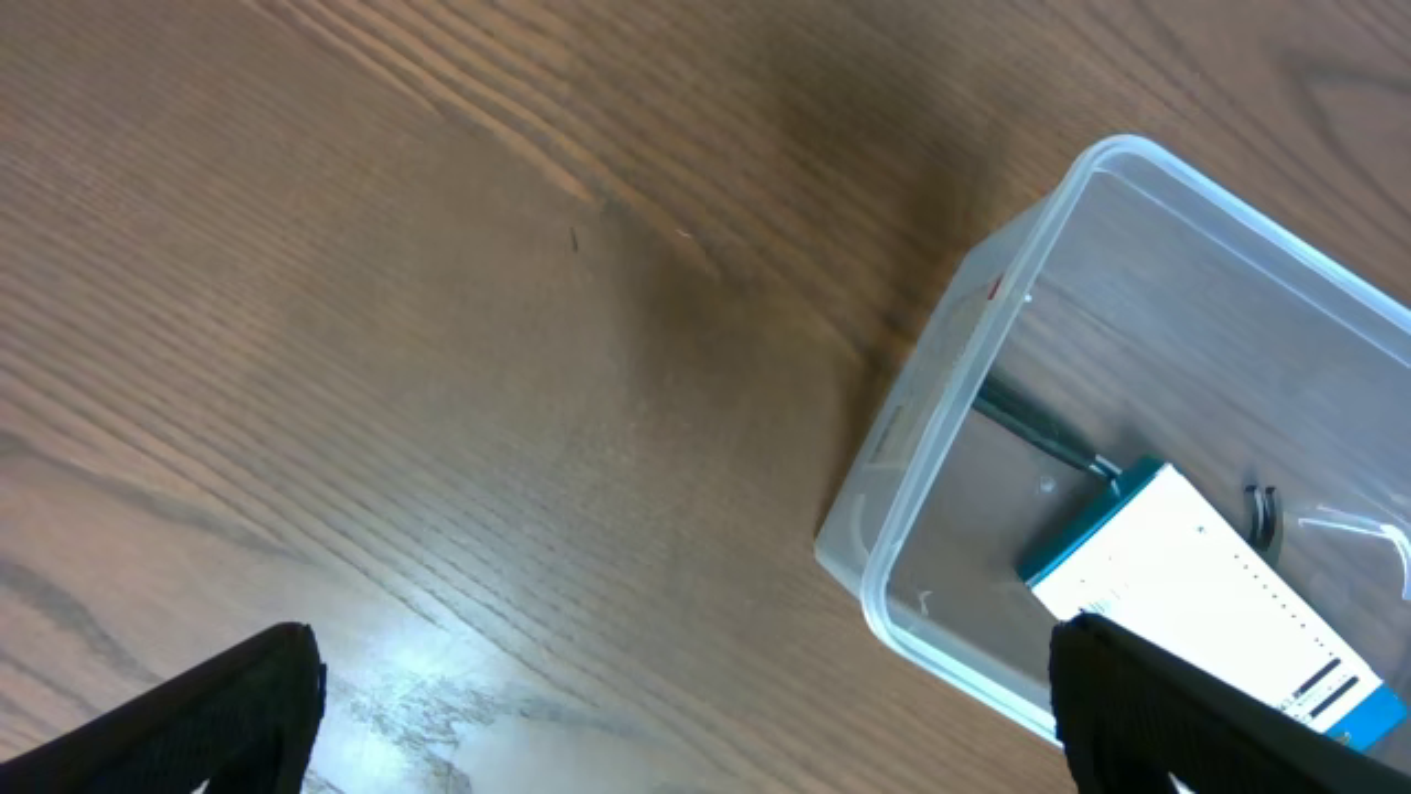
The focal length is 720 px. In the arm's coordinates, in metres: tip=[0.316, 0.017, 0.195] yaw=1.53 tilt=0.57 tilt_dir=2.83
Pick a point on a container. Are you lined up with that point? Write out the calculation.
Container: at (1187, 334)
Going straight down, the gripper lands at: (625, 523)
Offset right in the picture ≈ 0.269 m
Offset up in the picture ≈ 0.088 m
Picture right, in the arm's axes = (cos(yaw), sin(yaw)) = (cos(1.53), sin(1.53)) = (0.041, 0.999)
Picture up, in the arm's axes = (-sin(yaw), cos(yaw)) = (-0.999, 0.041)
Move = offset right × picture right + offset up × picture up = 0.269 × (0.041, 0.999) + 0.088 × (-0.999, 0.041) = (-0.077, 0.272) m
Target = tip + move = (0.316, 0.017) + (-0.077, 0.272) = (0.239, 0.289) m
Length of the move = √((-0.077)² + 0.272²) = 0.283 m
Lined up (within 0.02 m)? 0.283 ≥ 0.02, so no
